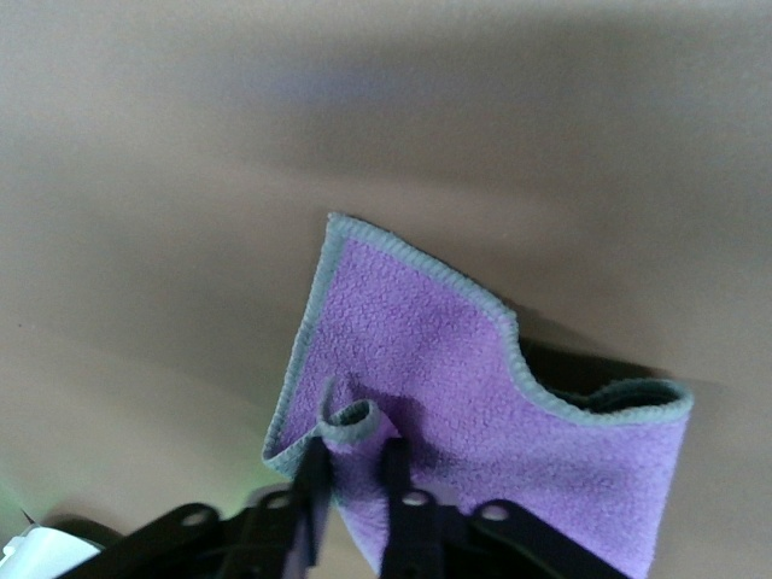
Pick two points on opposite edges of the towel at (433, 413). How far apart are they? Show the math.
Real span ≈ 12.7 cm
Opposite edges: (287, 371), (669, 482)
Span in the image = √((669 - 287)² + (482 - 371)²) = 398 px
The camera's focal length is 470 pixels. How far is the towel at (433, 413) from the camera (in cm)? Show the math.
Depth = focal length × real span / span in the image = 470 × 12.7 / 398 = 15.0 cm
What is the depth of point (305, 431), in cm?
18.2
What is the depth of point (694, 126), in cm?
9.7
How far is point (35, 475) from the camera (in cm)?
33.4
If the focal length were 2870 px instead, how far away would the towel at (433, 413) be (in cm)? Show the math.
Depth = focal length × real span / span in the image = 2870 × 12.7 / 398 = 91.6 cm
